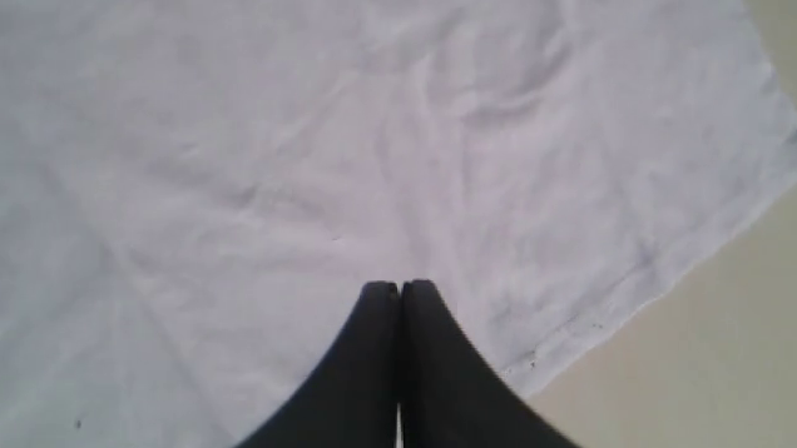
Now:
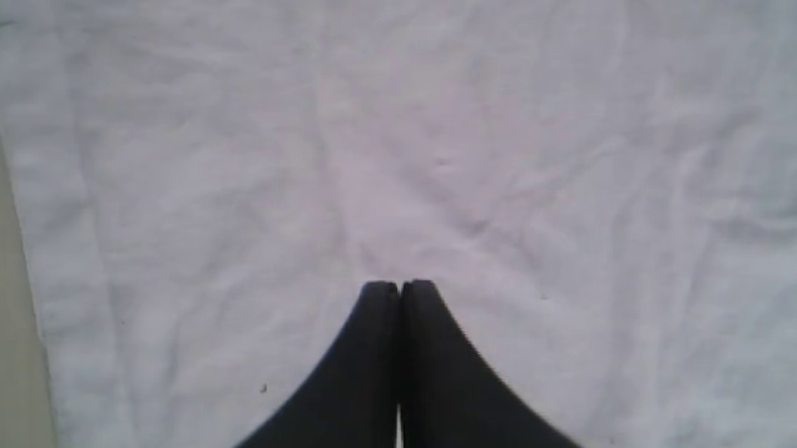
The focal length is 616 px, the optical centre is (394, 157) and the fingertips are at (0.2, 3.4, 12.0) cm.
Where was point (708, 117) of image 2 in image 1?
[423, 26]
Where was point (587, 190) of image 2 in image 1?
[340, 128]
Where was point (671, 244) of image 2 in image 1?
[433, 150]
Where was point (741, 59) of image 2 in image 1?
out of view
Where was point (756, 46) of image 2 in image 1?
out of view
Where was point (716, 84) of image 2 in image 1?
out of view
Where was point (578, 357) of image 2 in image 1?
[386, 279]
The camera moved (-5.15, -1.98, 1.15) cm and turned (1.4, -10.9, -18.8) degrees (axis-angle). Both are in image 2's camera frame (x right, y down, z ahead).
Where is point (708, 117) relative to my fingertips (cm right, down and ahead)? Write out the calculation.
In image 1: (423, 26)
Lens distortion: small
Corrected for the turn = (423, 26) rotated by (-1.4, 10.9, 18.8) degrees = (580, 74)
Shift in x = 580 - 708 = -128 px
Pixels from centre = 580 - 394 = 186 px
Depth = (focal length * move right - pixels from centre * move ahead) / shift = (616 * (-5.15) - 186 * 1.15) / (-128) = (-3172.4 - 213.9) / (-128) = -3386.3 / (-128) = 26.5 cm
Right of the camera: about 13.4 cm
Down from the camera: about -1.7 cm
Offset = (right, down, depth) - fingertips = (13.4, -1.7, 26.5) - (0.2, 3.4, 12.0) = (13.2, -5.1, 14.5) cm
If I closed now, would that point be between the fingertips? no
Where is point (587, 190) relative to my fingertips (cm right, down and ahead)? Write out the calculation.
In image 1: (340, 128)
Lens distortion: small
Corrected for the turn = (340, 128) rotated by (-1.4, 10.9, 18.8) degrees = (465, 146)
Shift in x = 465 - 587 = -122 px
Pixels from centre = 465 - 394 = 71 px
Depth = (focal length * move right - pixels from centre * move ahead) / shift = (616 * (-5.15) - 71 * 1.15) / (-122) = (-3172.4 - 81.65) / (-122) = -3254.05 / (-122) = 26.7 cm
Right of the camera = (x - centre x) * depth / focal length = (587 - 394) * 26.7 / 616 = 8.4 cm
Down from the camera = (y - centre y) * depth / focal length = (190 - 157) * 26.7 / 616 = 1.4 cm
Offset = (right, down, depth) - fingertips = (8.4, 1.4, 26.7) - (0.2, 3.4, 12.0) = (8.2, -2.0, 14.7) cm
If I closed now, would that point be between the fingertips? no
